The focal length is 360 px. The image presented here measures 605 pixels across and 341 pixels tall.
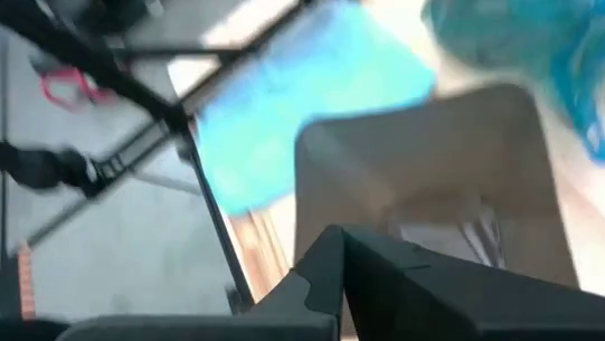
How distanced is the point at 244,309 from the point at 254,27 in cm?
56.2

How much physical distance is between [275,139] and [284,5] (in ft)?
1.037

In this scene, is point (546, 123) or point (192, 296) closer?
point (546, 123)

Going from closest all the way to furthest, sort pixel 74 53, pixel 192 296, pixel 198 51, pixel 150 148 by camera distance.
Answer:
1. pixel 74 53
2. pixel 198 51
3. pixel 150 148
4. pixel 192 296

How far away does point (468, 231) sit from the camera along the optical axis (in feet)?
1.527

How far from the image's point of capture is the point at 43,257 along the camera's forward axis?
2079 millimetres

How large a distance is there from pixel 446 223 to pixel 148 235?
1.642 meters

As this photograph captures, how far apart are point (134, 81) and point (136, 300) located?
4.562 ft

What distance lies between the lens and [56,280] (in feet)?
6.469

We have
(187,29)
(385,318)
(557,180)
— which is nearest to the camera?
(385,318)

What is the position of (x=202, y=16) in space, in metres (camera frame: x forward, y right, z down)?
(2.166, -0.594, -0.919)

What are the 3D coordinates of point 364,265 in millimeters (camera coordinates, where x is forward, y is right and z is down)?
(84, 14, 22)

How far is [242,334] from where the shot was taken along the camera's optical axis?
34 mm

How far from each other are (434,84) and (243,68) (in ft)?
1.142

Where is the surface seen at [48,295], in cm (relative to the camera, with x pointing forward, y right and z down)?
(195.3, -138.2, 68.2)

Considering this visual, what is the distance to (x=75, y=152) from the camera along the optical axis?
748 mm

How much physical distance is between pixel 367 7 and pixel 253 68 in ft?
0.772

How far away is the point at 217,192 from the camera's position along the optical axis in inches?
25.33

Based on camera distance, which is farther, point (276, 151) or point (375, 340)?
point (276, 151)

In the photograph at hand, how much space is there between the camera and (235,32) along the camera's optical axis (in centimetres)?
79.3

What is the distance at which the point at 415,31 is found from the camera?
596mm

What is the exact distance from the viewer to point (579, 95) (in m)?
0.444

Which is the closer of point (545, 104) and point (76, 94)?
point (545, 104)
